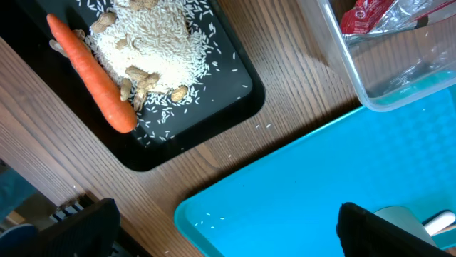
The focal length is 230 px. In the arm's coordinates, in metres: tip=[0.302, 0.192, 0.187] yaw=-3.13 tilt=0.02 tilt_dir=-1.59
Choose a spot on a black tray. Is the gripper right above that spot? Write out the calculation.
Black tray: at (230, 102)
Where the gripper would land: (228, 87)
Gap right in the picture ~ 0.003 m
Gap up in the picture ~ -0.018 m
Picture right, in the arm's axes = (cos(yaw), sin(yaw)) = (cos(-3.13), sin(-3.13)) = (-1.000, -0.012)
Picture up, in the arm's axes = (-sin(yaw), cos(yaw)) = (0.012, -1.000)
Move = gap right * picture right + gap up * picture up = 0.003 * (-1.000, -0.012) + (-0.018) * (0.012, -1.000) = (-0.003, 0.018) m
Goal = tip + move = (0.302, 0.192) + (-0.003, 0.018) = (0.299, 0.210) m
Distance to move = sqrt((-0.003)**2 + 0.018**2) = 0.018 m
Lined up (within 0.02 m)? 0.018 < 0.02, so yes
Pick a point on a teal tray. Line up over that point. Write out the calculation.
Teal tray: at (374, 160)
Where the gripper would land: (228, 87)
Gap right in the picture ~ 0.200 m
Gap up in the picture ~ -0.097 m
Picture right, in the arm's axes = (cos(yaw), sin(yaw)) = (cos(-3.13), sin(-3.13)) = (-1.000, -0.012)
Picture up, in the arm's axes = (-sin(yaw), cos(yaw)) = (0.012, -1.000)
Move = gap right * picture right + gap up * picture up = 0.200 * (-1.000, -0.012) + (-0.097) * (0.012, -1.000) = (-0.201, 0.095) m
Goal = tip + move = (0.302, 0.192) + (-0.201, 0.095) = (0.101, 0.287) m
Distance to move = sqrt((-0.201)**2 + 0.095**2) = 0.222 m
Already lined up (within 0.02 m)? 0.222 >= 0.02, so no
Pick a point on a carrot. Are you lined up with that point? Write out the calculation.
Carrot: at (117, 111)
Where the gripper would land: (228, 87)
Gap right in the picture ~ -0.122 m
Gap up in the picture ~ -0.023 m
Picture right, in the arm's axes = (cos(yaw), sin(yaw)) = (cos(-3.13), sin(-3.13)) = (-1.000, -0.012)
Picture up, in the arm's axes = (-sin(yaw), cos(yaw)) = (0.012, -1.000)
Move = gap right * picture right + gap up * picture up = -0.122 * (-1.000, -0.012) + (-0.023) * (0.012, -1.000) = (0.122, 0.024) m
Goal = tip + move = (0.302, 0.192) + (0.122, 0.024) = (0.424, 0.216) m
Distance to move = sqrt(0.122**2 + 0.024**2) = 0.124 m
Lined up (within 0.02 m)? 0.124 >= 0.02, so no
